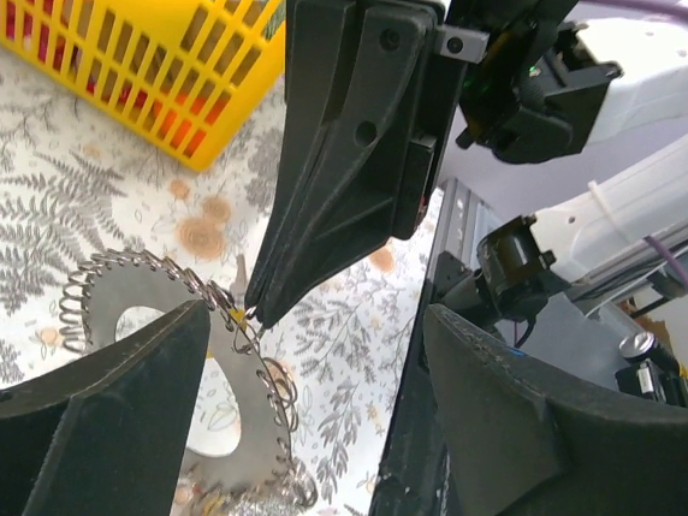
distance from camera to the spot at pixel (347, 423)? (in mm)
403 mm
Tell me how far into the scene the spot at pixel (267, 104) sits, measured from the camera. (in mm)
597 mm
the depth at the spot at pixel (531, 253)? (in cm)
46.7 cm
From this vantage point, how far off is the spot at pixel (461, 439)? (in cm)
11.1 cm
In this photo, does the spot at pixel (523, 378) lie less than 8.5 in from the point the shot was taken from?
yep
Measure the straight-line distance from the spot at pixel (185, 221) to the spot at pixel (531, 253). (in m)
0.329 m
